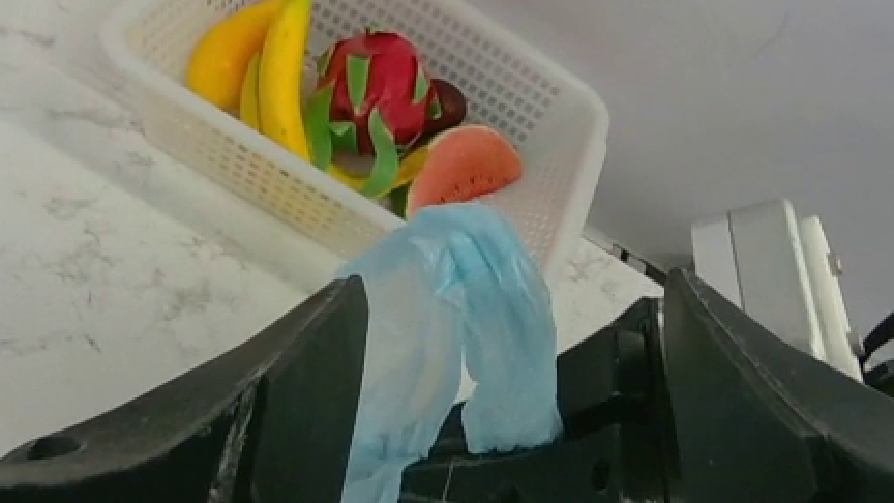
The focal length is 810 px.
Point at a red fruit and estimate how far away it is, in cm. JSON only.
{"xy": [375, 67], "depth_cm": 61.8}
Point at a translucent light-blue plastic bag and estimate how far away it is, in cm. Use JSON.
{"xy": [454, 284], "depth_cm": 17.2}
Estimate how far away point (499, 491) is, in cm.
22.2
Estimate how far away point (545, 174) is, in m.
0.70
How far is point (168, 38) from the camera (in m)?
0.58
